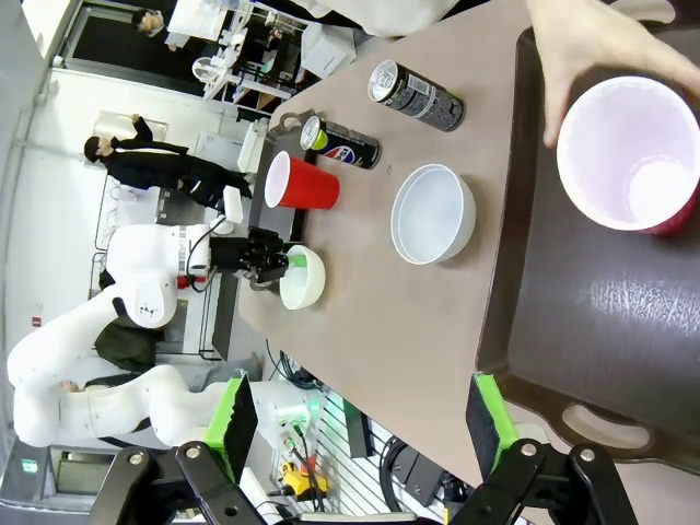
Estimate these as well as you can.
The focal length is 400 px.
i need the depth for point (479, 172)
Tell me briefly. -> Measured from the camera, point (479, 172) is 42.4 cm away.
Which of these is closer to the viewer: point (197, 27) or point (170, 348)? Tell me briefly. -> Of point (170, 348) and point (197, 27), the one nearer the lens is point (197, 27).
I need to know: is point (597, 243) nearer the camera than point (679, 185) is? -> Nope.
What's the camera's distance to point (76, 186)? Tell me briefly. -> The depth of point (76, 186) is 299.2 cm.
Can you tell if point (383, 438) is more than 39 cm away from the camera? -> Yep.
